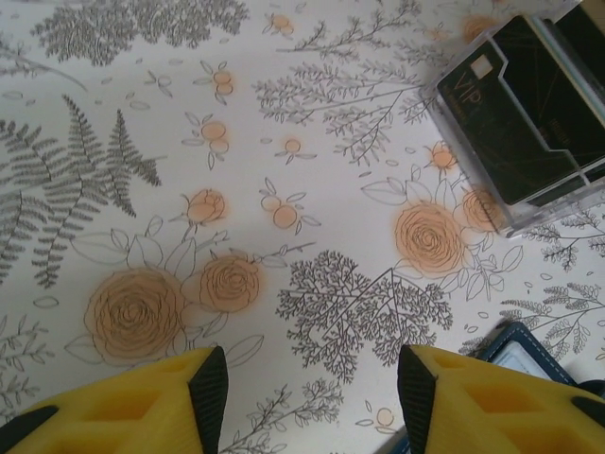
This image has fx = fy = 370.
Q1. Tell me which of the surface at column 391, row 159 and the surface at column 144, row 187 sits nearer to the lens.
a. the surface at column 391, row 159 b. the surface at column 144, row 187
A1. b

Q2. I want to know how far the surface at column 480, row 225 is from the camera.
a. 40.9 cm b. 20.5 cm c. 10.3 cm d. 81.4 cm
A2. b

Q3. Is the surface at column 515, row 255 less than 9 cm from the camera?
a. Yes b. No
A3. b

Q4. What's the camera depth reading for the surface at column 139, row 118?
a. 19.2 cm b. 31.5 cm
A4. a

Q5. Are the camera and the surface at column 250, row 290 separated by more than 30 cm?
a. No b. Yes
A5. a

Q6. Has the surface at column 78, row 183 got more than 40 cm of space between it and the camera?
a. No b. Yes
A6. a

